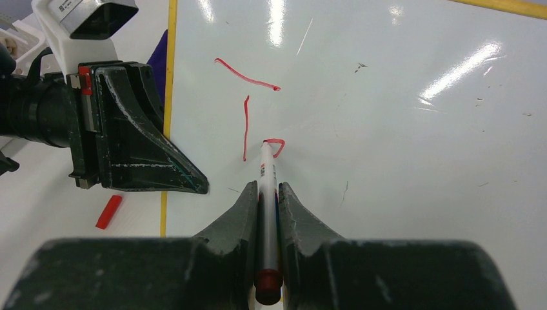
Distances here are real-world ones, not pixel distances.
> Kindly provide the distance between the spot at [81, 16] and the spot at [247, 130]. Roughly is fine.
5 inches
> In this picture, how far from the camera is the spot at [490, 204]? Roughly is fine.
7 inches
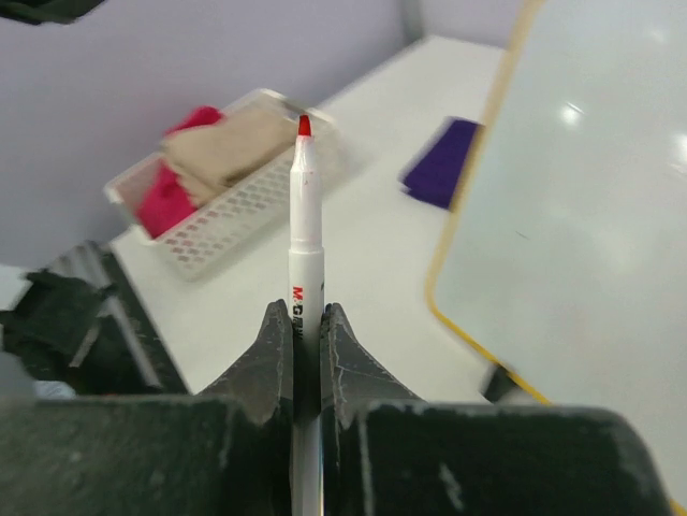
> Kindly provide the distance between the spot at [45, 85] and the spot at [587, 39]. Roughly is fine.
26 inches
> In this picture, how far from the camera is the spot at [397, 80]? Roughly is fine.
32 inches
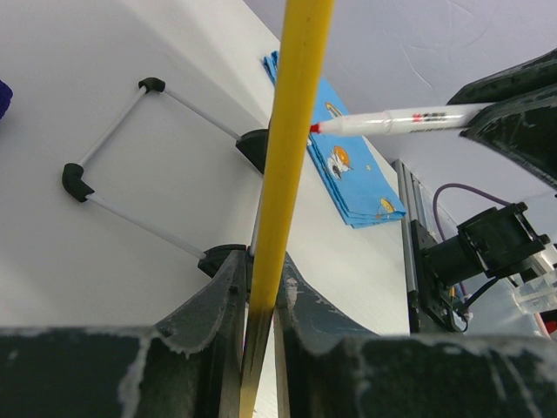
> Kindly provide the distance between the spot at [234, 328] and the spot at [554, 231]. Roughly is fine.
21 inches
> In this picture, how far from the camera is the spot at [234, 328]? Roughly is fine.
4 inches
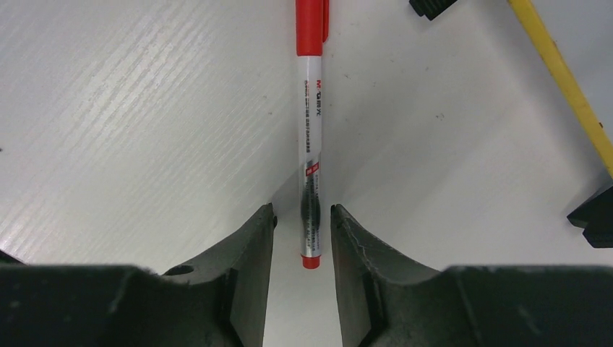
> Kindly provide the distance between the spot at [123, 131] and the spot at [447, 44]. Roughly is fine.
6 inches
> In this picture, how far from the camera is the spot at [274, 17]? Roughly is fine.
5 inches
